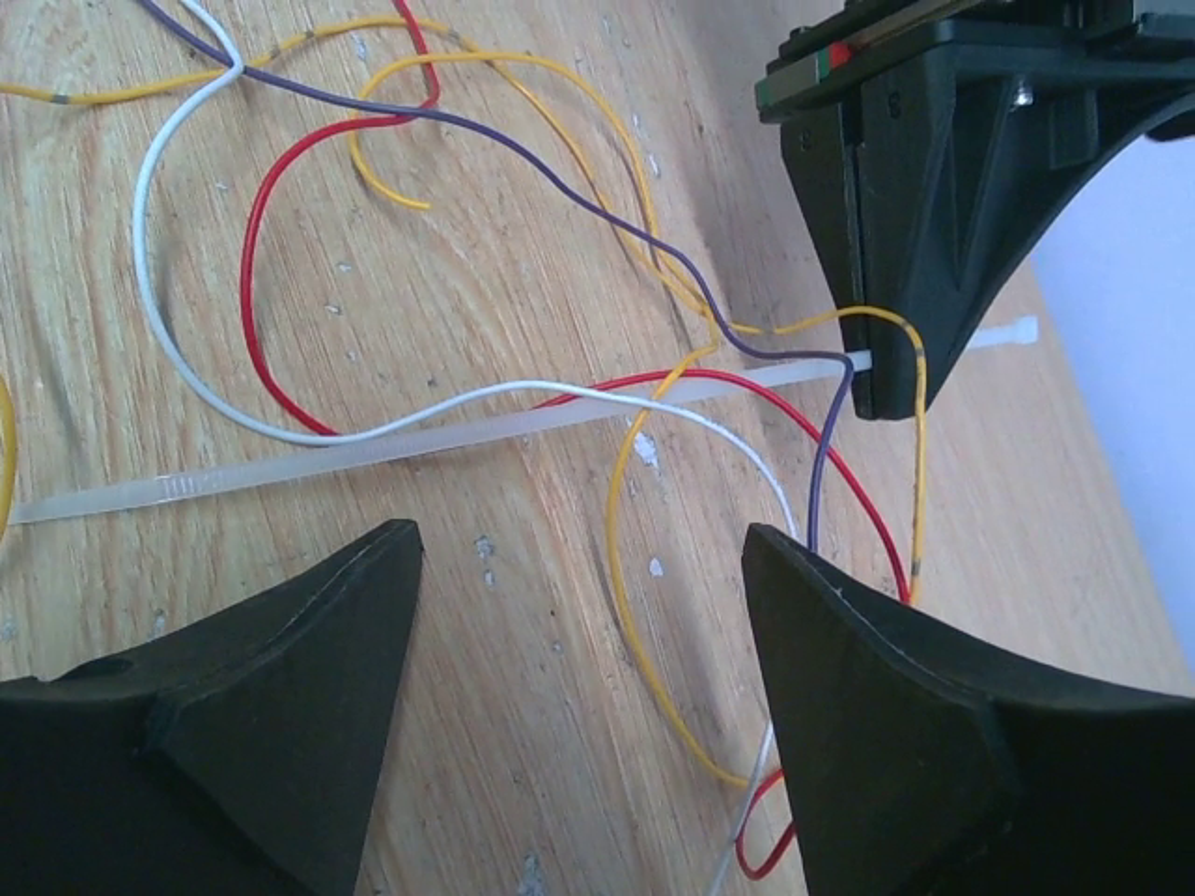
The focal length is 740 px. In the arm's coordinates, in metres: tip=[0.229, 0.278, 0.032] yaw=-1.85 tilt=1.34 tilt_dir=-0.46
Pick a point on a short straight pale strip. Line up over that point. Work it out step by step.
Short straight pale strip: pixel (180, 486)
Where the gripper would land: (499, 569)
Offset right in the image ≈ -0.069 m
Offset up in the image ≈ 0.004 m
Image right, in the arm's axes = (cos(yaw), sin(yaw)) = (cos(-1.85), sin(-1.85)) = (-0.276, -0.961)
Image up, in the arm's axes = (-sin(yaw), cos(yaw)) = (0.961, -0.276)
Move = offset right * image right + offset up * image up = -0.069 * (-0.276, -0.961) + 0.004 * (0.961, -0.276) = (0.023, 0.065) m
Goal = tip + move = (0.229, 0.278) + (0.023, 0.065) = (0.252, 0.343) m
Length of the move = sqrt(0.023^2 + 0.065^2) = 0.069 m
Lined up already (within 0.02 m)? 0.069 >= 0.02, so no
